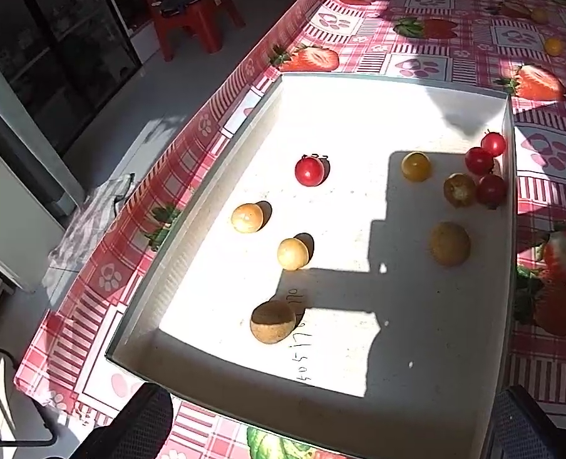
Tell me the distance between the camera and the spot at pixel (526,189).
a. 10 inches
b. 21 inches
a
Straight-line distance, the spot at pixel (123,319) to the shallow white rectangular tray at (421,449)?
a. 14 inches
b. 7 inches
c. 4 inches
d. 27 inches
b
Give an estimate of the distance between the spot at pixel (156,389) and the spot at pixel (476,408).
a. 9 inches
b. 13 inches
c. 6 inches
c
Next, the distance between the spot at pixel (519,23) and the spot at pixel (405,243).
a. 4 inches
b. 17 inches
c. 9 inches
b
